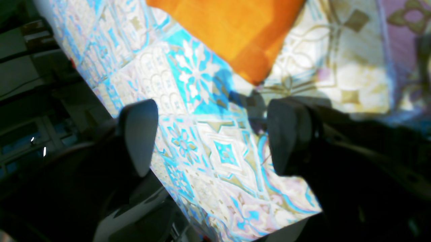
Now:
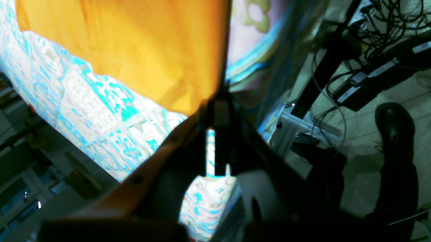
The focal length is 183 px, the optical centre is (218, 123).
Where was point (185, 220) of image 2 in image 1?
[213, 223]
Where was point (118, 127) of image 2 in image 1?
[181, 116]
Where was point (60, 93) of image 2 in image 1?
[122, 63]
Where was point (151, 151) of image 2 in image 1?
[214, 152]
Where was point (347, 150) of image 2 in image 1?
hidden
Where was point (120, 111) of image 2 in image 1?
[198, 104]
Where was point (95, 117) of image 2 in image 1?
[156, 98]
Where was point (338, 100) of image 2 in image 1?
hidden
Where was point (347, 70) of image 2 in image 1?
hidden
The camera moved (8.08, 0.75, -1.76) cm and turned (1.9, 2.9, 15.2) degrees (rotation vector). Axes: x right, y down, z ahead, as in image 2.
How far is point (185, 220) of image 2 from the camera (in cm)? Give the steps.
Same point in image 1: (213, 223)
Lens distortion: small
With the camera's turn undone = (213, 223) rotated by (-1.9, -2.9, -15.2) degrees = (231, 230)
Parallax in x = 231 - 185 = 46 px
Pixels from centre = 231 - 218 = 13 px
Depth = (focal length * move right - pixels from centre * move ahead) / parallax = (183 * 8.08 - 13 * (-1.76)) / 46 = (1478.64 - (-22.88)) / 46 = 1501.52 / 46 = 32.6 cm
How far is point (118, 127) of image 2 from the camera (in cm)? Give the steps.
Same point in image 1: (181, 116)
Lens distortion: small
With the camera's turn undone = (181, 116) rotated by (-1.9, -2.9, -15.2) degrees = (172, 133)
Parallax in x = 172 - 118 = 54 px
Pixels from centre = 172 - 218 = -46 px
Depth = (focal length * move right - pixels from centre * move ahead) / parallax = (183 * 8.08 - (-46) * (-1.76)) / 54 = (1478.64 - 80.96) / 54 = 1397.68 / 54 = 25.9 cm
